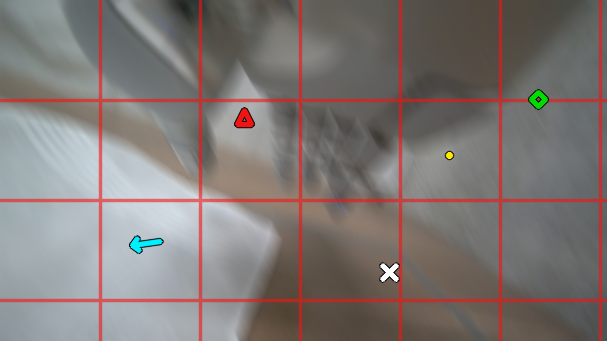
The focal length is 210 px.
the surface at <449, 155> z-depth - 46.6cm
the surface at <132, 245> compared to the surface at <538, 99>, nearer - the surface at <132, 245>
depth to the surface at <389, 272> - 20.4cm
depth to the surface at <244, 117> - 42.7cm
